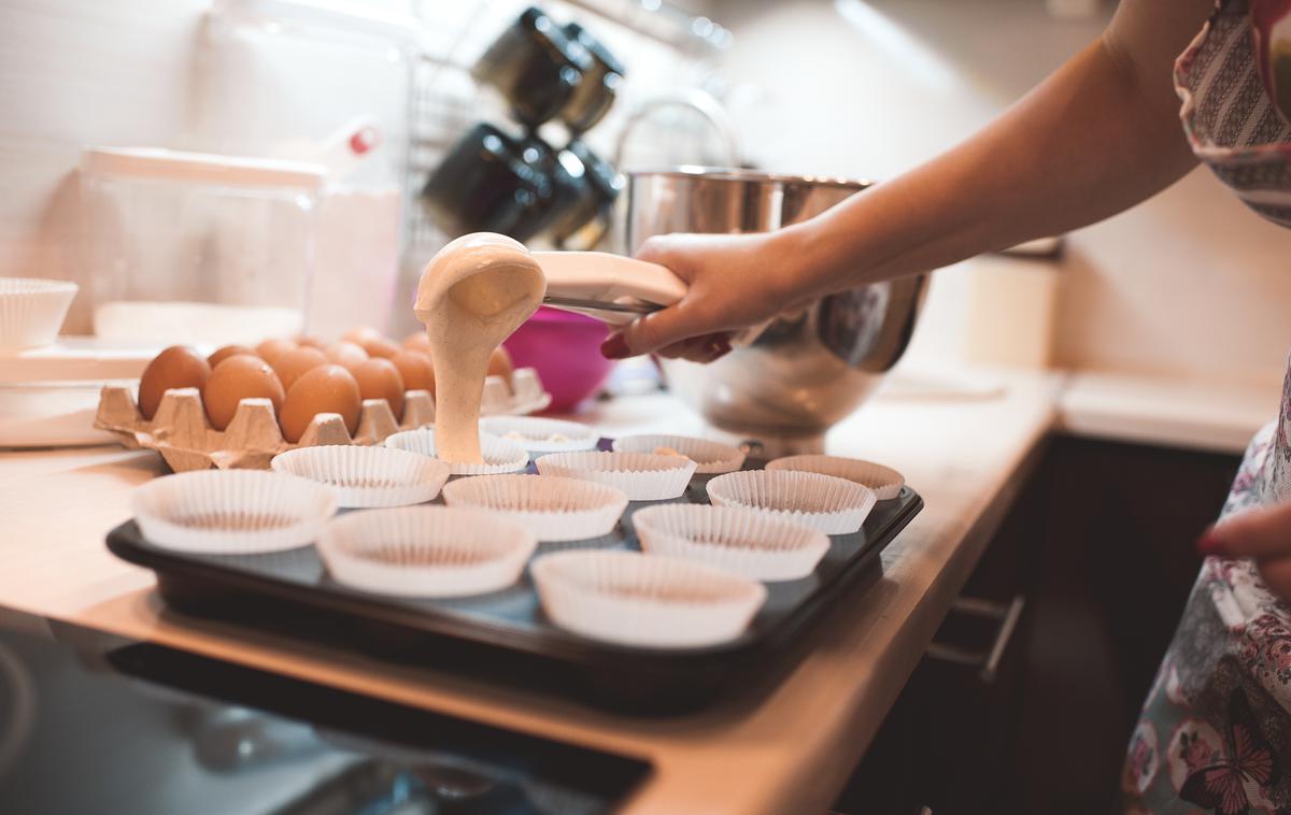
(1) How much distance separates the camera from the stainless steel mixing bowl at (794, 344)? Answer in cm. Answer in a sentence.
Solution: The range from the camera to the stainless steel mixing bowl at (794, 344) is 109.9cm.
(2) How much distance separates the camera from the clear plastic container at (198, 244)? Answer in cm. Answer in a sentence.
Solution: The range from the camera to the clear plastic container at (198, 244) is 112.3cm.
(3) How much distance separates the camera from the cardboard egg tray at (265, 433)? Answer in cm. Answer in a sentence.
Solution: The range from the camera to the cardboard egg tray at (265, 433) is 93.2cm.
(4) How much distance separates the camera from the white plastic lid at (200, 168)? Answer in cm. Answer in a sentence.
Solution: The range from the camera to the white plastic lid at (200, 168) is 105.3cm.
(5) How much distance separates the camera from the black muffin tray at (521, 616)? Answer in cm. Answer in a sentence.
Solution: The range from the camera to the black muffin tray at (521, 616) is 68.5cm.
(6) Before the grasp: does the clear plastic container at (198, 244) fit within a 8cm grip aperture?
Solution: no
